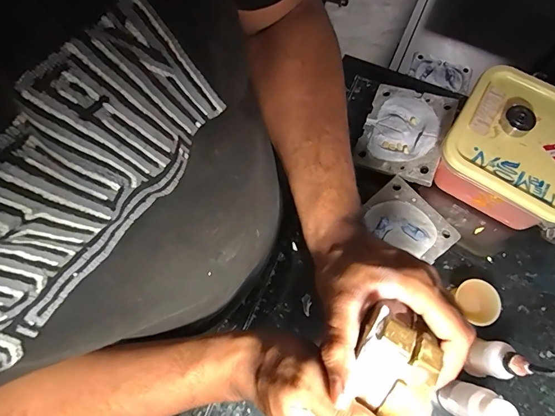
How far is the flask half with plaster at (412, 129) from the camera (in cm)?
50.8
